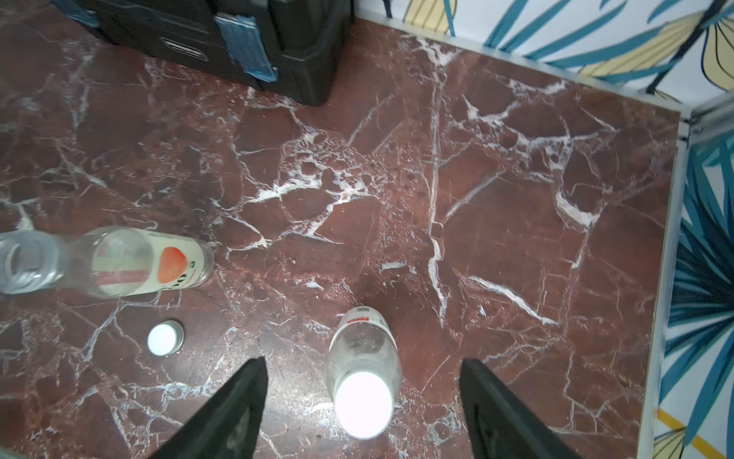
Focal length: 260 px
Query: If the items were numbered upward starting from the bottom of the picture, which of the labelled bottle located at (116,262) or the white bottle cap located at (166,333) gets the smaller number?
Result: the white bottle cap
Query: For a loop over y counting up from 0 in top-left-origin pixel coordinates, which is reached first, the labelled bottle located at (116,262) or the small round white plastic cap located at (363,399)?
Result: the labelled bottle
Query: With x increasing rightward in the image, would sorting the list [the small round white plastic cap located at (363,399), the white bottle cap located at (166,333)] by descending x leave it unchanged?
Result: yes
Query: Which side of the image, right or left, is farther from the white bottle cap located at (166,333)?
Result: right
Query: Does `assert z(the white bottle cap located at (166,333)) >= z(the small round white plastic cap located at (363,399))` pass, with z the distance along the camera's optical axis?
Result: yes
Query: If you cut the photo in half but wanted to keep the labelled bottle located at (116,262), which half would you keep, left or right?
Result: left
